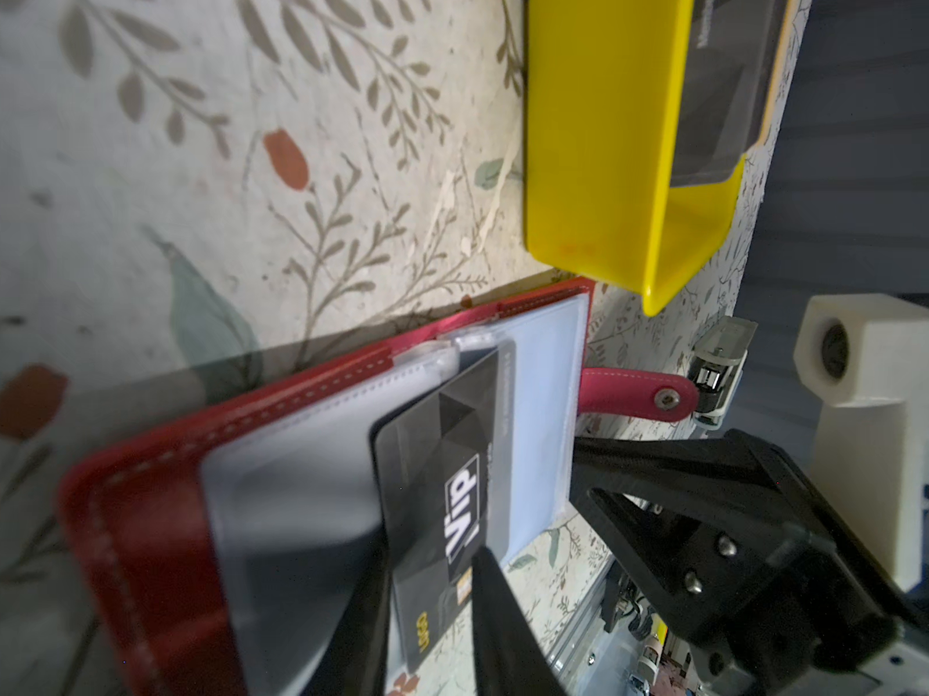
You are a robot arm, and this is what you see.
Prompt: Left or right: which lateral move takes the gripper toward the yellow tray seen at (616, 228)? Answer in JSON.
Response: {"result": "right"}

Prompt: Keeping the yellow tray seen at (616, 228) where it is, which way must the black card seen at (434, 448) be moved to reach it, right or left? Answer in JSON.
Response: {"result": "right"}

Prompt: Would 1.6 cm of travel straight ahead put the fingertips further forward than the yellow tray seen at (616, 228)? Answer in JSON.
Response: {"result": false}

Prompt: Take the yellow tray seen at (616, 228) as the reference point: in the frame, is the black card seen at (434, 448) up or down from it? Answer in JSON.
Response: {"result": "down"}

